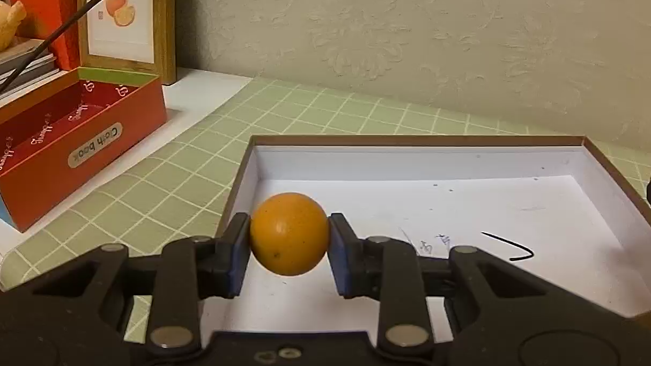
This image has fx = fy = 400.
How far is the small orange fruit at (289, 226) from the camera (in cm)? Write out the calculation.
Physical size ~ 3.0 cm
Edges: (289, 192), (289, 275)
Apparent size = 275 - 192 = 83 px
Depth = focal length * physical size / apparent size = 400 * 3.0 / 83 = 14.5 cm
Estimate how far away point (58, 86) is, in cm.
49.0
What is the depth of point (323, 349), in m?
0.059
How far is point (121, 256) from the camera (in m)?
0.090
